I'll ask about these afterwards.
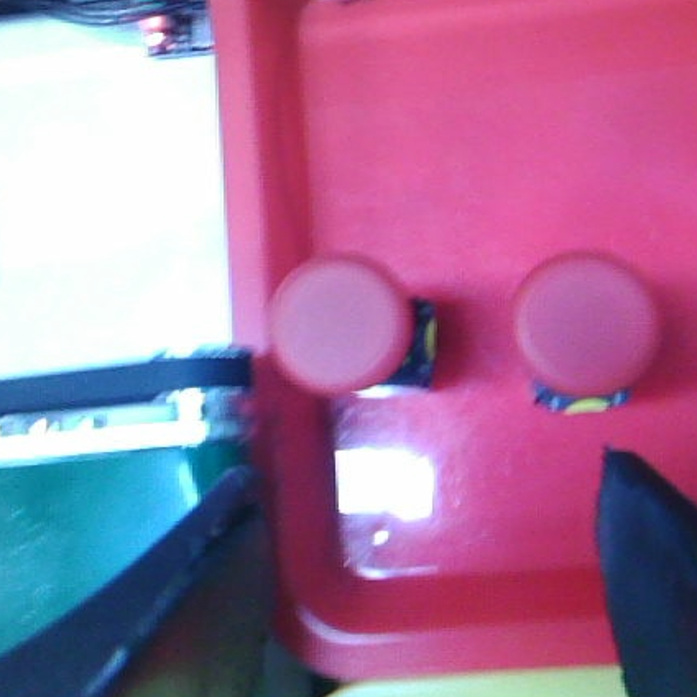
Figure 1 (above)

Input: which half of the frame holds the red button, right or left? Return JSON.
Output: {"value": "right"}
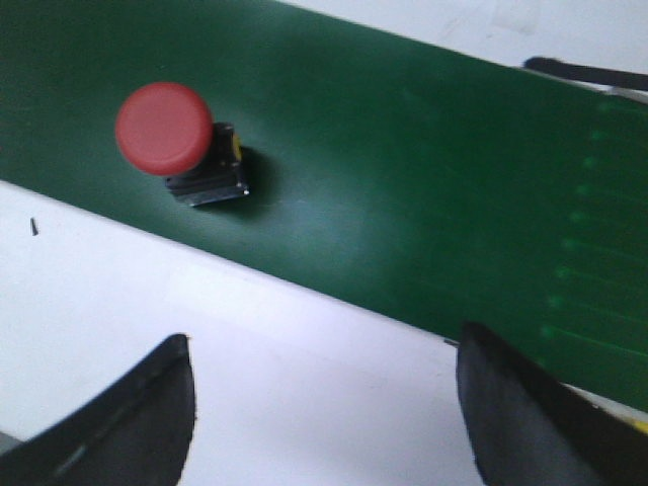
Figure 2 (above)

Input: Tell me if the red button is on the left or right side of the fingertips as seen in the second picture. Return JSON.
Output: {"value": "left"}
